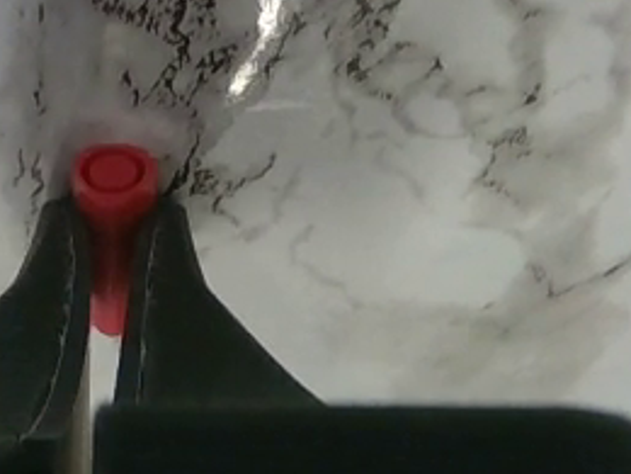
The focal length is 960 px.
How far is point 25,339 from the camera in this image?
9.1 centimetres

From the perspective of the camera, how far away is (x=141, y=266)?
0.382 ft

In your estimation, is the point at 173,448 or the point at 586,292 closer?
the point at 173,448

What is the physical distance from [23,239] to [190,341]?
0.07m

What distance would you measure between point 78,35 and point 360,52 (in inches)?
1.51

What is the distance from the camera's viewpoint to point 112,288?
10.6cm

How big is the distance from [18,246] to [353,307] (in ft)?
0.19

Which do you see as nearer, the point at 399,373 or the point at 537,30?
the point at 537,30

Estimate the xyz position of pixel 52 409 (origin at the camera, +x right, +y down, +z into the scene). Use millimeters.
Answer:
(-21, 14, 75)

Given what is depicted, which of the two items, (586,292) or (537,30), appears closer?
(537,30)

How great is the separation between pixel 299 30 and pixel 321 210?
0.04 metres

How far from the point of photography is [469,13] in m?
0.13

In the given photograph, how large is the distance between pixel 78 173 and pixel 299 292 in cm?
4.7

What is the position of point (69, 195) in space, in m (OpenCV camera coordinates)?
(-0.037, -0.006, 0.141)

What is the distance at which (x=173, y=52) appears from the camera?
12.7 centimetres

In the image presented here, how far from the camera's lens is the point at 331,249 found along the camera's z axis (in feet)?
0.52

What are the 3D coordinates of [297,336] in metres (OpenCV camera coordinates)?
(-0.004, 0.017, 0.176)

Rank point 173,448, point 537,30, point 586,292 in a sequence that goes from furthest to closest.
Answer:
point 586,292 → point 537,30 → point 173,448

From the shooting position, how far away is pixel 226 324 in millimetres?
97

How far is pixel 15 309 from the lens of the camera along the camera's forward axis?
0.323 feet

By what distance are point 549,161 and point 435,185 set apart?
1.7 cm

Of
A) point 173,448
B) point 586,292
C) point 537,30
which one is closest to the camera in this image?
point 173,448

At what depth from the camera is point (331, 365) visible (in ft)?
0.60
